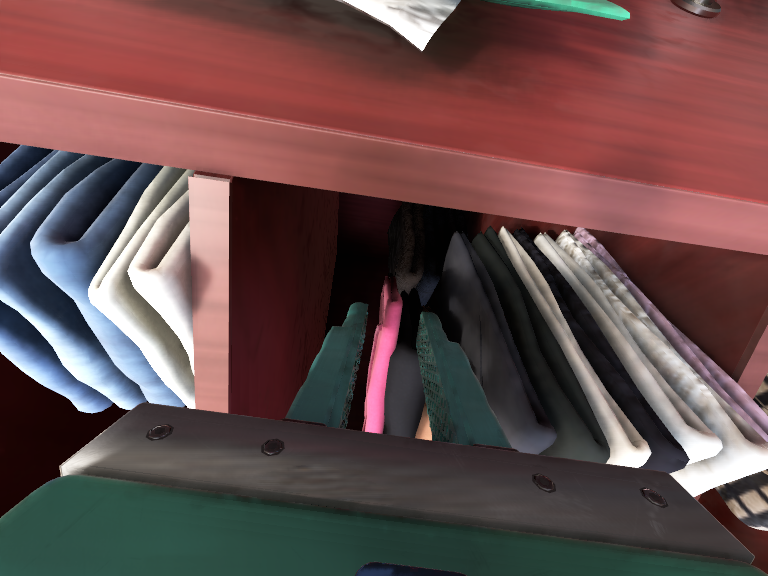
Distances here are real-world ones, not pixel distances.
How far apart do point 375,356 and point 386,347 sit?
33mm

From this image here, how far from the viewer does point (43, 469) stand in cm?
43.8

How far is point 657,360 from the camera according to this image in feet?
0.719

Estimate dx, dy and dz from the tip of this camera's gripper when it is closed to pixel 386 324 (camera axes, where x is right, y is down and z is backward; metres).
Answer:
(-0.004, 0.003, -0.021)

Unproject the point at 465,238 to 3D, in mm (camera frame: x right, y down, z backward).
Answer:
(89, -54, -337)

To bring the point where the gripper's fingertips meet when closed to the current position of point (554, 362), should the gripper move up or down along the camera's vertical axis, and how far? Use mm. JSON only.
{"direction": "down", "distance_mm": 26}

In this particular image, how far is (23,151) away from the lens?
0.595ft

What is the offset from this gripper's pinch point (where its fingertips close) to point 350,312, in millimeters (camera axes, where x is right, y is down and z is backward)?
(-26, -10, 23)

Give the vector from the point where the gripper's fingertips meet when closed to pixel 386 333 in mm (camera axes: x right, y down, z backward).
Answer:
(-4, 9, -21)

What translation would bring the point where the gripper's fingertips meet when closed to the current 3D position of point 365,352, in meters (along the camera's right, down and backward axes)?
(-0.067, 0.191, -0.825)

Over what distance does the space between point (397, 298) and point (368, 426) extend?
0.102m

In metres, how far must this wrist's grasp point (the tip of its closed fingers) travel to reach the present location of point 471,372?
0.082

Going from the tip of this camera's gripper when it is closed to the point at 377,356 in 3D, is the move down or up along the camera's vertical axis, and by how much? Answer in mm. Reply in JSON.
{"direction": "down", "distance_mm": 28}

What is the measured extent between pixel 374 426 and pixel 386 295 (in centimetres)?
10.2

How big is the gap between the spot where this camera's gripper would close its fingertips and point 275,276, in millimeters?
112

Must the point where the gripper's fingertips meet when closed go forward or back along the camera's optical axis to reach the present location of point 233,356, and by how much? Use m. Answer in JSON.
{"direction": "back", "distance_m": 0.030}

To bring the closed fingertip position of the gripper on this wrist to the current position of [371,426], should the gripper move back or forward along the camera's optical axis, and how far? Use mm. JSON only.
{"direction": "forward", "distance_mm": 30}

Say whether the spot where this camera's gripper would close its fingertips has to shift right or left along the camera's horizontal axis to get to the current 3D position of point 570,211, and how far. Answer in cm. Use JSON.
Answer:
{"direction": "right", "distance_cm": 9.0}

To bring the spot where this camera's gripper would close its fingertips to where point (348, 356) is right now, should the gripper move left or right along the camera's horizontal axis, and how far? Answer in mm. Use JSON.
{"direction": "left", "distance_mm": 21}

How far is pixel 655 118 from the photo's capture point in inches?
6.94
